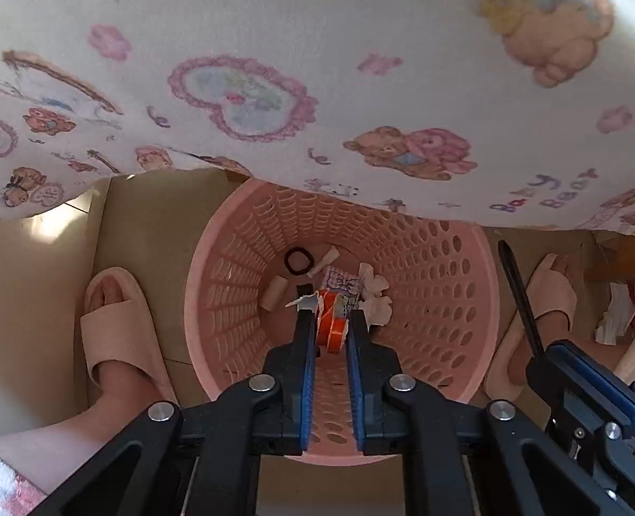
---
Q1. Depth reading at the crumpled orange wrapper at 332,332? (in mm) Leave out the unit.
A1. 109

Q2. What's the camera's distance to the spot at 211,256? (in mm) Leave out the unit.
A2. 221

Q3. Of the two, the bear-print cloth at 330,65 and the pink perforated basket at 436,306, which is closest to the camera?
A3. bear-print cloth

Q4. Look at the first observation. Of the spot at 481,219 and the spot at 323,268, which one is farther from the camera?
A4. spot at 323,268

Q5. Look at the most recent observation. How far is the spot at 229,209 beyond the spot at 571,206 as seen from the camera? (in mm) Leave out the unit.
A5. 134

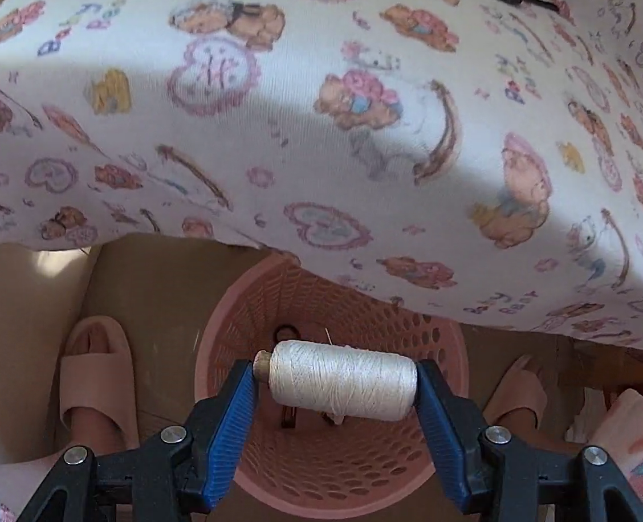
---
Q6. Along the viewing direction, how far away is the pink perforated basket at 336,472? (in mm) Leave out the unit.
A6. 314

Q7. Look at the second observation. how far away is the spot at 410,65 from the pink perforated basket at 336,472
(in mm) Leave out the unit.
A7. 355

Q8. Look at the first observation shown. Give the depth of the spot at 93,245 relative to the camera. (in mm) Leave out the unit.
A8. 388

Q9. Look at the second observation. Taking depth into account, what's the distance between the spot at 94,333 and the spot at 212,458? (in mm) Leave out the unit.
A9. 420

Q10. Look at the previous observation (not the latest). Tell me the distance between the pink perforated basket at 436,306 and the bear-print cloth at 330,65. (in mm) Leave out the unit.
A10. 303

